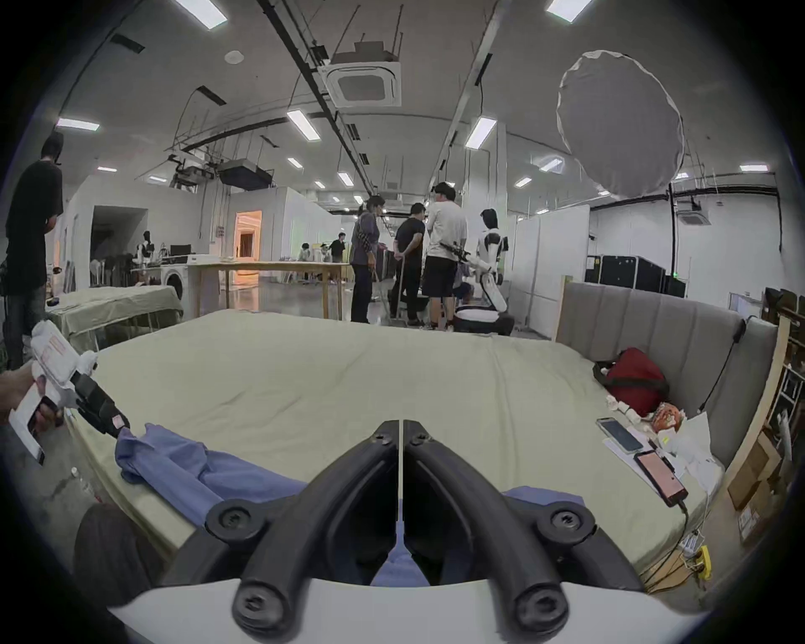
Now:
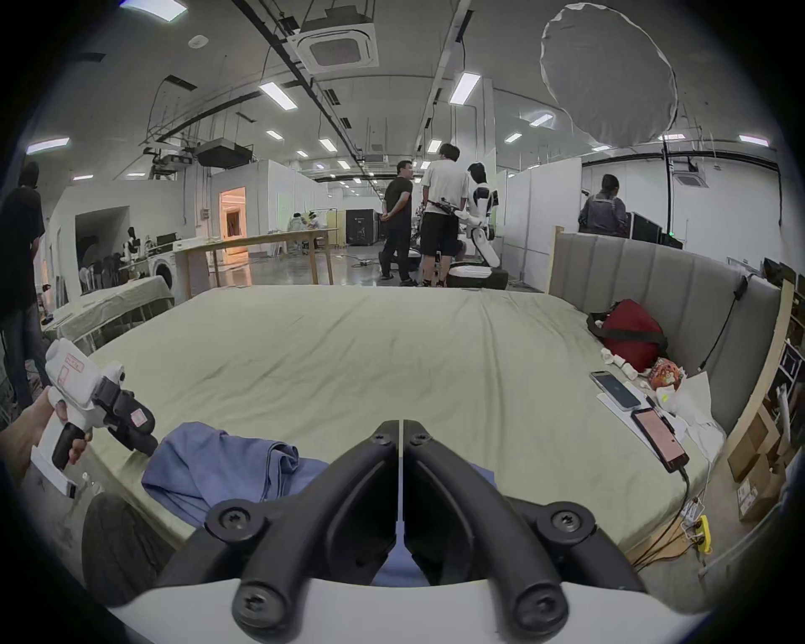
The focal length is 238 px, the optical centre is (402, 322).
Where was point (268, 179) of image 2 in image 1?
[284, 205]
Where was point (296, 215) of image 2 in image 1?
[305, 245]
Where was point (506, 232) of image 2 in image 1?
[513, 277]
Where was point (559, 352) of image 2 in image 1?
[567, 400]
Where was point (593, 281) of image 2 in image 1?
[600, 330]
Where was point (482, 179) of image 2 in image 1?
[493, 224]
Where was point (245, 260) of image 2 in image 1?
[255, 282]
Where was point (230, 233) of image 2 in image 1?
[243, 254]
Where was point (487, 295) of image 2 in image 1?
[496, 341]
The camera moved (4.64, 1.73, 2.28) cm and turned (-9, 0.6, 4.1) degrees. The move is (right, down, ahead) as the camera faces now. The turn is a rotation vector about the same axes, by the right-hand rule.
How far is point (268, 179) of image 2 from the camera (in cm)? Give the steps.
In image 1: (284, 205)
Lens distortion: too large to triangulate
Depth ≈ 533.7 cm
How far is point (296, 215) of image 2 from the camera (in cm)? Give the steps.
In image 1: (305, 245)
Lens distortion: too large to triangulate
Depth ≈ 576.8 cm
